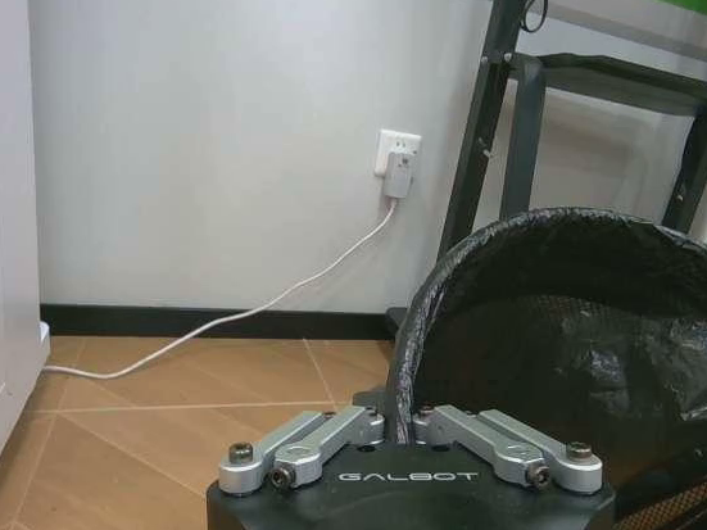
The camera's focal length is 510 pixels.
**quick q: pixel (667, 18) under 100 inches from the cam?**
yes

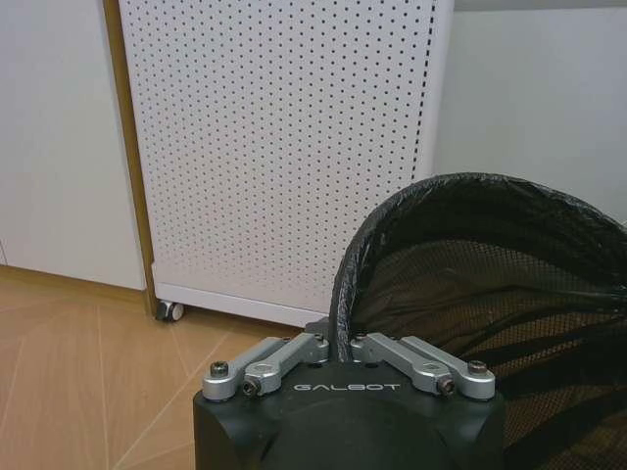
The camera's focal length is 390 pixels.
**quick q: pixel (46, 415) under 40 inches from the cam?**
yes

